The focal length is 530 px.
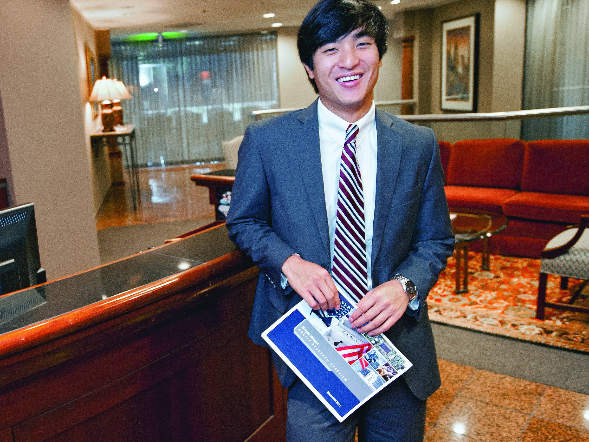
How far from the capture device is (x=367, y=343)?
123cm

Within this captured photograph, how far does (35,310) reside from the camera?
4.12ft

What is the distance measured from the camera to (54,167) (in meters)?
4.79

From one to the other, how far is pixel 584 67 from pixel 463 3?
239cm

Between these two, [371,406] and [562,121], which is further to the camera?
[562,121]

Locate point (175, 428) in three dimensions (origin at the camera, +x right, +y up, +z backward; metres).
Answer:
(-0.35, -0.60, -1.56)

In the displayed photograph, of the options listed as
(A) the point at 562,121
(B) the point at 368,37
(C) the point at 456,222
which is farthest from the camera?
(A) the point at 562,121

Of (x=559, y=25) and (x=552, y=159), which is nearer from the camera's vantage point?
(x=552, y=159)

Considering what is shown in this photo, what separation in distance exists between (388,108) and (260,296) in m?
8.35

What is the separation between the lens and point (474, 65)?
8.41m

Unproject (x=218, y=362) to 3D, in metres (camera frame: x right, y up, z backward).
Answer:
(-0.24, -0.45, -1.71)

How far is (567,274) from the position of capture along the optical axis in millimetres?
3333

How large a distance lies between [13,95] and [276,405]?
12.1 feet

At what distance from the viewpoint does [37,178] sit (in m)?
4.68

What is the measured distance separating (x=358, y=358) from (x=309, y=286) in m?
0.20

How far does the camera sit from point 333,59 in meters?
1.24

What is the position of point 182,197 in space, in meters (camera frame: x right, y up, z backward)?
(-1.83, 0.38, -8.85)

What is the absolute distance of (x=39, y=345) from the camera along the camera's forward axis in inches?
45.5

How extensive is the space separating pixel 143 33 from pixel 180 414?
1134 centimetres

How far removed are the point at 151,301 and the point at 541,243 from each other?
4272mm

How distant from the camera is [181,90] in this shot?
13.1 meters

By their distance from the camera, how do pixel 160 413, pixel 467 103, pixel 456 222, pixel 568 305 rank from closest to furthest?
pixel 160 413, pixel 568 305, pixel 456 222, pixel 467 103

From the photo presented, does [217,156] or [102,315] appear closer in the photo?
[102,315]
